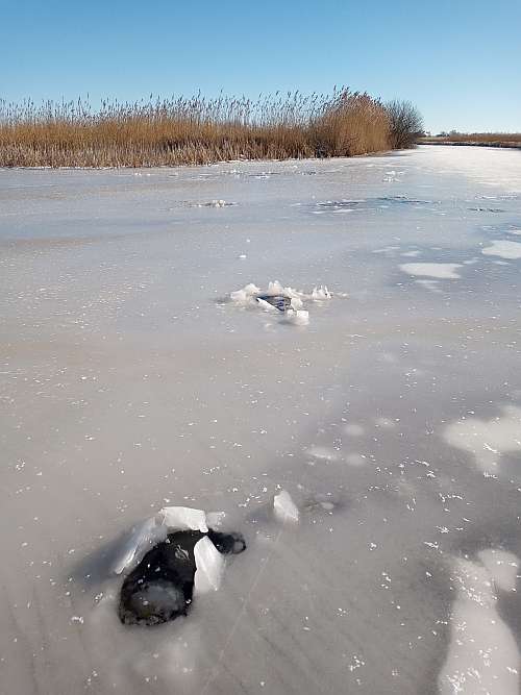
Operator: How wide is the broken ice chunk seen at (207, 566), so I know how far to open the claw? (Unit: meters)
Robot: 0.098 meters or so.
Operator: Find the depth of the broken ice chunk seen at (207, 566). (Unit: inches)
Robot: It's 99.4 inches away.
